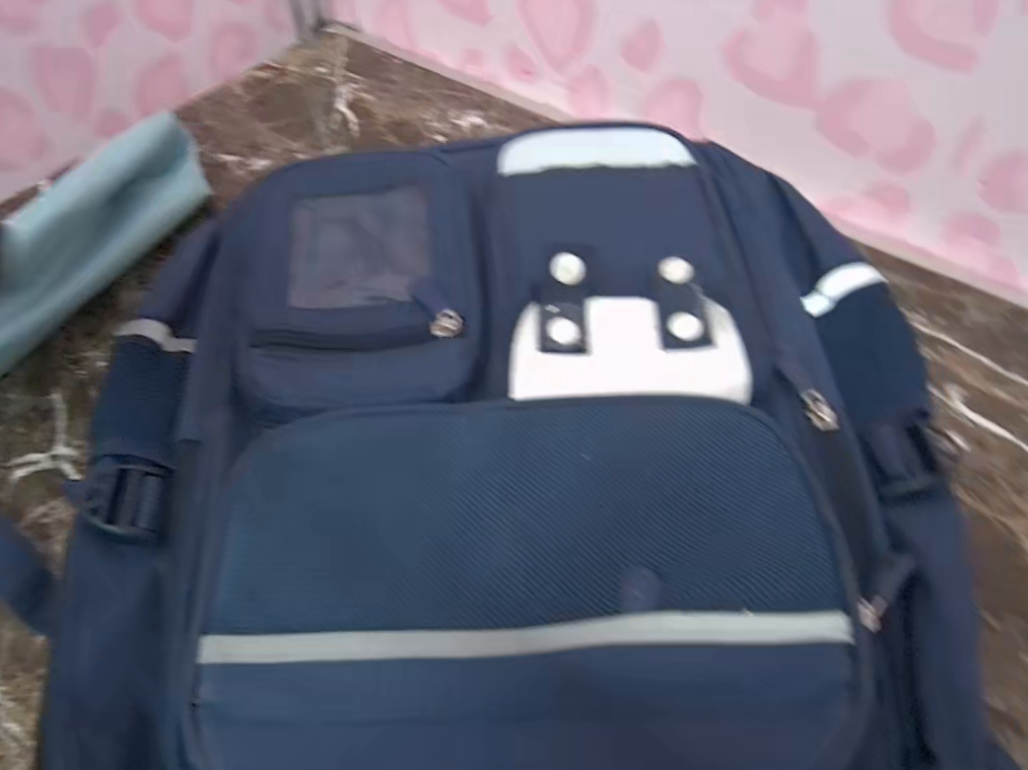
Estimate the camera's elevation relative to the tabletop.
approx. 29.3cm
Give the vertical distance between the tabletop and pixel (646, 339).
approx. 5.4cm
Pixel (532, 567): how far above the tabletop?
approx. 6.0cm
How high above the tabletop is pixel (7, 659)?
approx. 0.0cm
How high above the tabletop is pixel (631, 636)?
approx. 6.4cm
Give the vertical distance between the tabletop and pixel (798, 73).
approx. 6.6cm
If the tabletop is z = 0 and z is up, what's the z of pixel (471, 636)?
approx. 5.9cm
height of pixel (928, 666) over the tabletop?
approx. 5.4cm
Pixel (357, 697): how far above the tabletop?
approx. 5.7cm
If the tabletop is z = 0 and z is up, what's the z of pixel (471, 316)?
approx. 5.2cm
